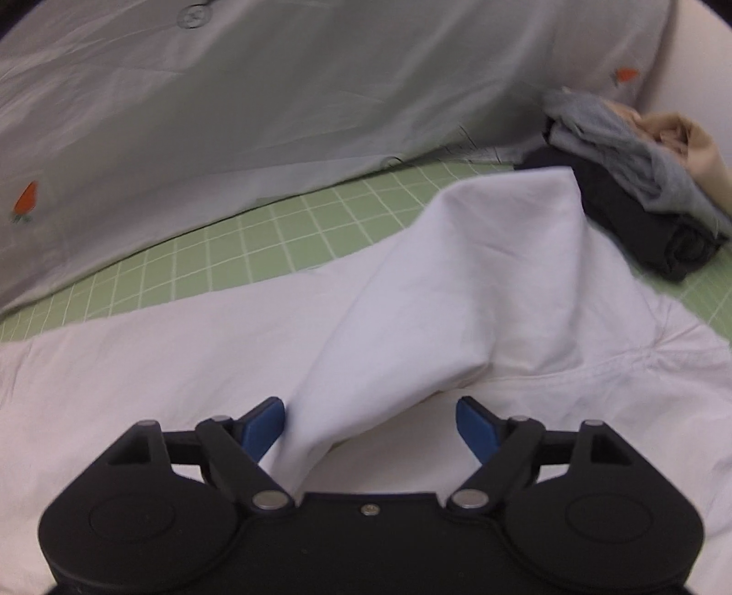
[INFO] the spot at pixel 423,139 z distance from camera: 37.6 cm
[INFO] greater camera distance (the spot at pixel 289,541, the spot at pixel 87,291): the spot at pixel 87,291
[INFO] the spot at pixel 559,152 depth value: 34.1 cm
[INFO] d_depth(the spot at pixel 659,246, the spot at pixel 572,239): 5.6 cm
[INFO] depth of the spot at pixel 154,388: 21.0 cm
